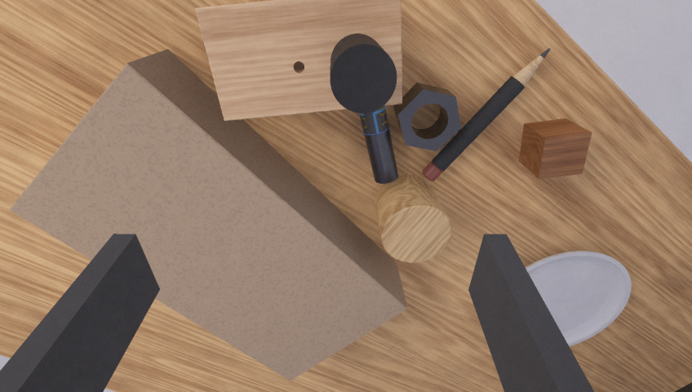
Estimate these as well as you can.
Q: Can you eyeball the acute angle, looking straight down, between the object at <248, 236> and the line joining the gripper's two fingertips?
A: Roughly 49 deg
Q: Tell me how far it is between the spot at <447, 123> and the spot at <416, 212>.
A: Roughly 6 cm
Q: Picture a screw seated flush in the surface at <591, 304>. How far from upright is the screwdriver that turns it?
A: Roughly 0 deg
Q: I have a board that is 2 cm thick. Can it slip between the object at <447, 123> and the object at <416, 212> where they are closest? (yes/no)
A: Yes
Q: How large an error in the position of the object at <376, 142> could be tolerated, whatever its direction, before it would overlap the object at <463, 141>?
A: Roughly 2 cm
